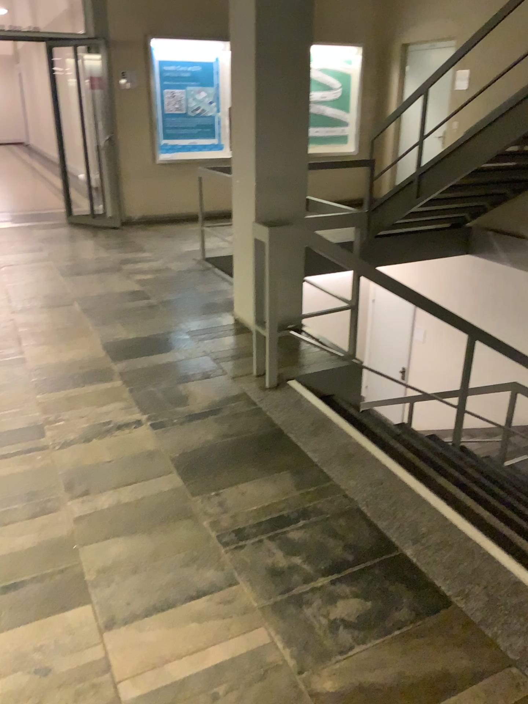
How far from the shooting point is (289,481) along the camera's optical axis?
247 centimetres

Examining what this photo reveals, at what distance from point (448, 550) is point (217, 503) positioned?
2.90 feet

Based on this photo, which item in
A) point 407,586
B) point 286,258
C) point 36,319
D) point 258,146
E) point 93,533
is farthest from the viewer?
point 36,319

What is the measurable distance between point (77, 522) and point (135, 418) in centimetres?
81

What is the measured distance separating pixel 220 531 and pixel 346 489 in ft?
1.85

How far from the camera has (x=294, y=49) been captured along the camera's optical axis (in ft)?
11.1

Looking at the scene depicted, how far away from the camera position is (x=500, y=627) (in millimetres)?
1782

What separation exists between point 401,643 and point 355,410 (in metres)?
1.86

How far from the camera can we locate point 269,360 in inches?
127

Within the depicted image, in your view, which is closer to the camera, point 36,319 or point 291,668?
point 291,668

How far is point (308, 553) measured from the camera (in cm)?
208

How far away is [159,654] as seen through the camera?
1686 mm

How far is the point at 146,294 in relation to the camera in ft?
15.9

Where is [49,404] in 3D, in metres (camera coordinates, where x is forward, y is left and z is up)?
(3.10, 1.13, -0.32)

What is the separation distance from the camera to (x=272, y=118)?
11.5 feet

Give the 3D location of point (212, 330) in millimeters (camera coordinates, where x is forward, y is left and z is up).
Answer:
(4117, 360, 101)

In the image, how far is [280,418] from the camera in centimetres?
297

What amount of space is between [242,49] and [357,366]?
2.04 metres

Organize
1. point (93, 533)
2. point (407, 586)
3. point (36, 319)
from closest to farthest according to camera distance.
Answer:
point (407, 586), point (93, 533), point (36, 319)

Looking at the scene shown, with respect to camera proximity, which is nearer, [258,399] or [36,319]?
[258,399]

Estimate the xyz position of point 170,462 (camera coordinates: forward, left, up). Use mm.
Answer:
(2605, 412, -525)

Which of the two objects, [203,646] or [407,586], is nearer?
[203,646]

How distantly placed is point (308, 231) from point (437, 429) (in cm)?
194
